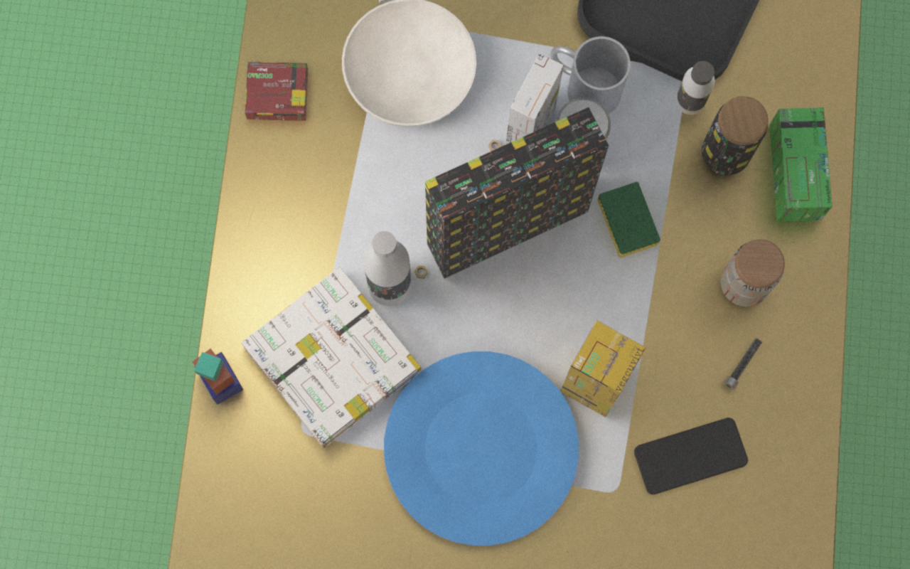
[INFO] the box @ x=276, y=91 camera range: 8 ft
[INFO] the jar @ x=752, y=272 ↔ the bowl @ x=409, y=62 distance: 2 ft
